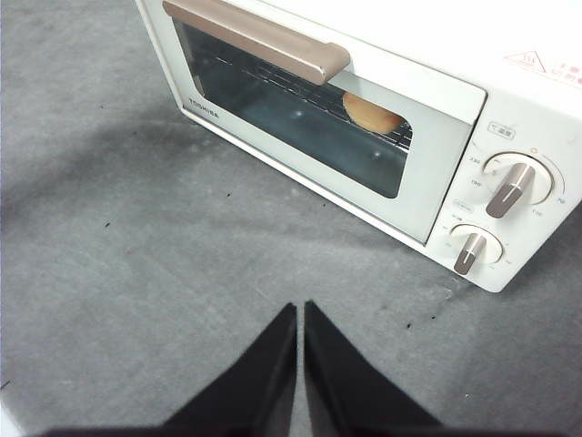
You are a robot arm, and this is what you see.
- Depth comparison between the bread located at (368, 113) and the point at (98, 95): which is farther?
- Depth comparison of the bread located at (368, 113) and the point at (98, 95): the farther is the point at (98, 95).
- What's the camera's distance to the point at (538, 137)? No need to be exact.
- Looking through the camera, the point at (538, 137) is about 203 mm away.
- The point at (71, 220) is it farther from camera than the point at (145, 371)?
- Yes
- Depth of the point at (353, 324) from the viewer? No need to be exact.
- The z-distance from the camera to the point at (353, 324) is 348 mm.
